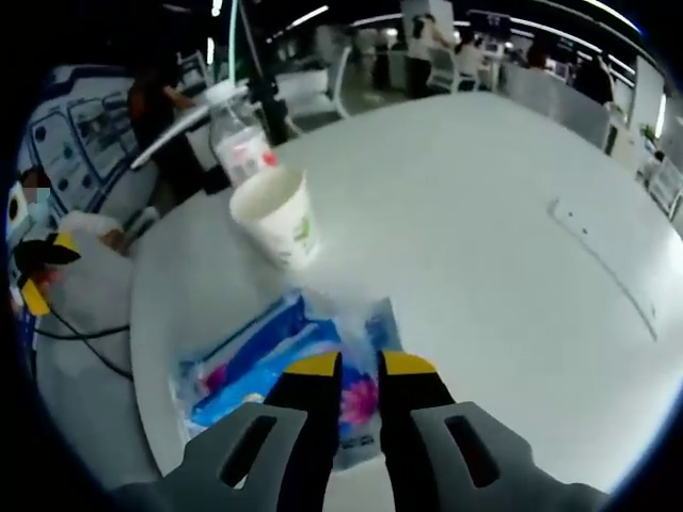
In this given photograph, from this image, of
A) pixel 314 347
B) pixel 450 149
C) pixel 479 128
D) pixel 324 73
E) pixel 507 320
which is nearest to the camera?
pixel 314 347

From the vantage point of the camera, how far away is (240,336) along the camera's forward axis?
0.157m

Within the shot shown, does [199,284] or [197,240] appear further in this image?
[197,240]

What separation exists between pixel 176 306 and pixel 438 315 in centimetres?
28.2

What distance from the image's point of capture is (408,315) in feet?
0.560

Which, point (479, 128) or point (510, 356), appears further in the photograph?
point (479, 128)

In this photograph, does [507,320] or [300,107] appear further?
[300,107]

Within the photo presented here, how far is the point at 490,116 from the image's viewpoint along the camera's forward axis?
1.388 feet

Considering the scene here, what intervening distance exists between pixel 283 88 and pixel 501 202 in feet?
5.767

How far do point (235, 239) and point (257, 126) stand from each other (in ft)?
0.462

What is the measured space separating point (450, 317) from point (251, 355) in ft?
0.500

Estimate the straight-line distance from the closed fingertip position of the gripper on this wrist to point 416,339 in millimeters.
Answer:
49

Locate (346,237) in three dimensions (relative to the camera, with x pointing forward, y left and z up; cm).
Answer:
(23.1, 0.5, 1.4)

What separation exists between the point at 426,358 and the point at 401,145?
0.321 m

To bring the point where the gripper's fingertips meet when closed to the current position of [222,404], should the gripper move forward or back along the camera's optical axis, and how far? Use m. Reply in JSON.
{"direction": "back", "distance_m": 0.023}

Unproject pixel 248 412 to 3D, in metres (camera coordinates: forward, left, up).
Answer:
(0.050, 0.031, -0.049)

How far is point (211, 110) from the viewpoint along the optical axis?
150mm

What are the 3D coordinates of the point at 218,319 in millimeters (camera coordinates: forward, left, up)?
(190, 133, -69)

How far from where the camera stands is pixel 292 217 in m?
0.164

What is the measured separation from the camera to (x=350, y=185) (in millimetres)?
287

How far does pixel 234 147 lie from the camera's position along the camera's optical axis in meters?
0.174

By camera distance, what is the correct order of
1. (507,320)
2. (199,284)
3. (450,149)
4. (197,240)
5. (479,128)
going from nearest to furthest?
(507,320), (199,284), (197,240), (450,149), (479,128)

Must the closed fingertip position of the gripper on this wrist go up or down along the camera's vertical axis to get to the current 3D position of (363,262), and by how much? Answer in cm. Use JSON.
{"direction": "up", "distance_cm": 4.4}

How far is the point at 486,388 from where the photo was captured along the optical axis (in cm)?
12.1

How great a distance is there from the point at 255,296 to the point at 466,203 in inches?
9.87

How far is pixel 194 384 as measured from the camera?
0.440ft

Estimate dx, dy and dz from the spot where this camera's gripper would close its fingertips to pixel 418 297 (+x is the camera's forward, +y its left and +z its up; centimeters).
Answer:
(5.1, -4.4, 1.7)
